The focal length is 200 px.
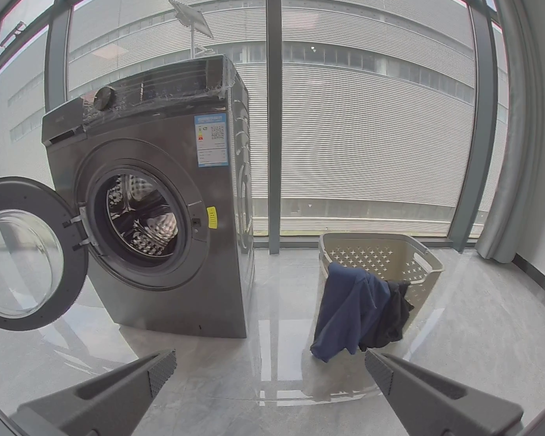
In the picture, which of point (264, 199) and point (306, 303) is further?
point (264, 199)

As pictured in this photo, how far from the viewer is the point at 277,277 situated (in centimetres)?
102.5

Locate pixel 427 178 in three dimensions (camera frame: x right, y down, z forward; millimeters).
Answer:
(1091, -311, 1245)

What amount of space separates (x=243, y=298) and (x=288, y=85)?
1.099 m

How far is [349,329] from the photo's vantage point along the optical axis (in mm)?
456

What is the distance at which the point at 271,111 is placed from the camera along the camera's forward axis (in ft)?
3.150

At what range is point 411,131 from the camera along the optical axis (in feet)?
3.714

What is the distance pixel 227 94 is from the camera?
384 mm

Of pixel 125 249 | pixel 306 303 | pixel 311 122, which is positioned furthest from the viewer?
pixel 311 122

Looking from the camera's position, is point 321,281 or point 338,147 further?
point 338,147

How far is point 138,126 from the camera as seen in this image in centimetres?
39.2

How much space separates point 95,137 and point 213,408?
0.798 meters

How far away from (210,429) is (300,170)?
4.129ft

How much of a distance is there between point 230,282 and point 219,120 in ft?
1.340

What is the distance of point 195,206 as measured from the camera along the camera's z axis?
1.542 ft

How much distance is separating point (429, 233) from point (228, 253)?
64.85 inches

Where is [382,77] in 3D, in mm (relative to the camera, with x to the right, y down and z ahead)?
(646, -852, 1016)

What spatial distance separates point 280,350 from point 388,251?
0.550m

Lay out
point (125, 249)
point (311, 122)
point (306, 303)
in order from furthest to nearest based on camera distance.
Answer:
point (311, 122), point (306, 303), point (125, 249)

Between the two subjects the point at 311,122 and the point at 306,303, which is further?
the point at 311,122

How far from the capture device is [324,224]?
135.7cm

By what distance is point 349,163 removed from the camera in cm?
121.0

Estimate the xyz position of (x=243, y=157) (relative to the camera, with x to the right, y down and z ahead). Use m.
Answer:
(-0.083, -0.182, 0.599)
